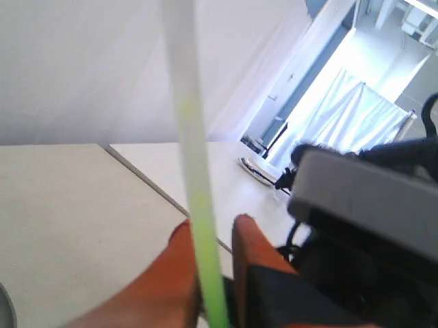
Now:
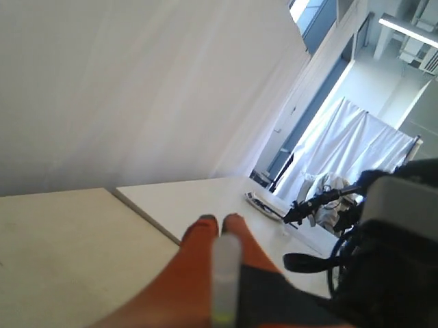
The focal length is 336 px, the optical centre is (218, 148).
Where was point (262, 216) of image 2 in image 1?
[254, 180]
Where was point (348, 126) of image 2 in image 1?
[344, 97]
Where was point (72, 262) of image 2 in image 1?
[64, 213]
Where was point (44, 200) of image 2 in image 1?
[36, 152]
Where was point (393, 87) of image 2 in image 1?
[392, 58]
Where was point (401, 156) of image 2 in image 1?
[394, 130]
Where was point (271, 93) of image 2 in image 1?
[269, 57]
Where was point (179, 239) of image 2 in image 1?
[172, 198]
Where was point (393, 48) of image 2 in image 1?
[396, 18]
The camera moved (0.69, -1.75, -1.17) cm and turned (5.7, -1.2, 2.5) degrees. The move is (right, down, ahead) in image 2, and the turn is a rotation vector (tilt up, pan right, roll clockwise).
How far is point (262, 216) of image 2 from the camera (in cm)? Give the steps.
Match in image 1: (254, 180)
Lens distortion: small
Corrected for the turn = (254, 180) rotated by (-5.7, 1.2, -2.5) degrees = (264, 212)
Parallax in y = 212 - 216 = -4 px, too small to triangulate
Estimated depth ≈ 180.7 cm
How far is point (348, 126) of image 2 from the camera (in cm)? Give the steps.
Match in image 1: (344, 97)
Lens distortion: small
Corrected for the turn = (344, 97) rotated by (-5.7, 1.2, -2.5) degrees = (349, 125)
Parallax in x = 349 - 348 = 1 px, too small to triangulate
Estimated depth ≈ 361.9 cm
